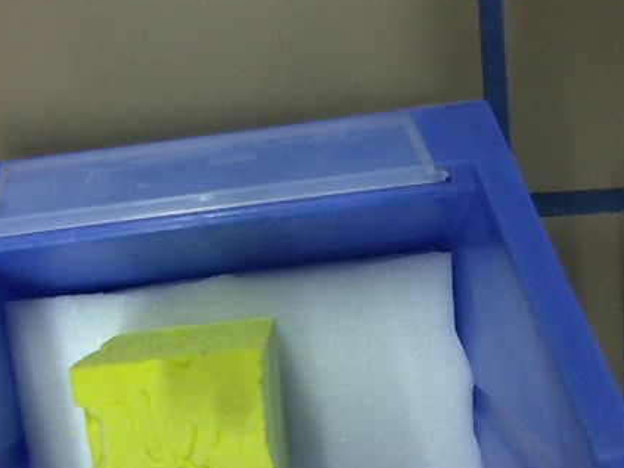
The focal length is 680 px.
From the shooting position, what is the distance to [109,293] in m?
0.24

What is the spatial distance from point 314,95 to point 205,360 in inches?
5.07

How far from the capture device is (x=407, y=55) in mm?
277

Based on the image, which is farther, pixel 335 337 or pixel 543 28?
pixel 543 28

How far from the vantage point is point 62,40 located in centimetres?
28.0

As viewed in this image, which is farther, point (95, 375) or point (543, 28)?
point (543, 28)

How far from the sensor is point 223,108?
10.99 inches

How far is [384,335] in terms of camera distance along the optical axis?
0.24 metres

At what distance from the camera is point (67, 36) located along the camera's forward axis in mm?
280

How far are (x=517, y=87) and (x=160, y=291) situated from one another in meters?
0.16

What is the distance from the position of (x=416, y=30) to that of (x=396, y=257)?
97 millimetres

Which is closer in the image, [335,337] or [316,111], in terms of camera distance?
[335,337]

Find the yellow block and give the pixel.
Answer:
(191, 440)

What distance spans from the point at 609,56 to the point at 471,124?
89mm

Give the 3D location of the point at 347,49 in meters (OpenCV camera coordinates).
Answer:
(0.014, -0.074, 0.278)

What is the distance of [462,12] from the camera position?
276 millimetres

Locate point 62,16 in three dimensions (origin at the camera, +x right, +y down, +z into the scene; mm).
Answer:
(-101, -88, 280)

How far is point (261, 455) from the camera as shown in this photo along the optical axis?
0.633 ft
